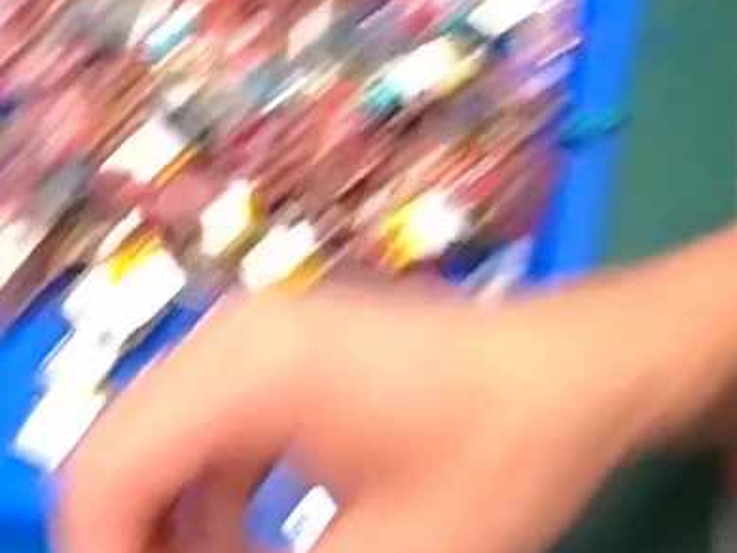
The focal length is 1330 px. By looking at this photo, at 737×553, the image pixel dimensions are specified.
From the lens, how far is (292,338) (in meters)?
0.260

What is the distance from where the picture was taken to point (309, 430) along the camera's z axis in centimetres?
26.1

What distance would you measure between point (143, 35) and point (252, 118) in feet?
0.158

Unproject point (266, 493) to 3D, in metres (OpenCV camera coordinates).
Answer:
(-0.020, 0.043, 0.261)

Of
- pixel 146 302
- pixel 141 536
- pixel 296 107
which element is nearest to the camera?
pixel 141 536

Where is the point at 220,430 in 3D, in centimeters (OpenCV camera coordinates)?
(-2.9, 3.0, 25.9)

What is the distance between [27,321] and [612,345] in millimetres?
196

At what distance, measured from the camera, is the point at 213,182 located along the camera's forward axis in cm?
42.8

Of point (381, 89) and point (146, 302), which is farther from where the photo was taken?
point (381, 89)

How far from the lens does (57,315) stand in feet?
1.350

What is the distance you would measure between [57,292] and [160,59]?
8.9cm

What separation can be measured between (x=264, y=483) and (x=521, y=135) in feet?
0.716

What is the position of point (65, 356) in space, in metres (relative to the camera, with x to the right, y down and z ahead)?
(-0.094, 0.025, 0.407)

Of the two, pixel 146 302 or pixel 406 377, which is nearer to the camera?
pixel 406 377

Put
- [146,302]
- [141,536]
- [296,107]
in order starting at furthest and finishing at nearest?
[296,107]
[146,302]
[141,536]

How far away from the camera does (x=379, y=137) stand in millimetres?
445

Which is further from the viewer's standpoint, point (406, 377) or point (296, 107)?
point (296, 107)

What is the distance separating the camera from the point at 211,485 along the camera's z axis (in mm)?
259

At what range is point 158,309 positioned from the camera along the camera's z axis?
41.0 centimetres

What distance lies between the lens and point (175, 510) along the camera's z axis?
259mm

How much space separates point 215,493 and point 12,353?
0.170 meters

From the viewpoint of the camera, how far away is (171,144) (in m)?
0.427
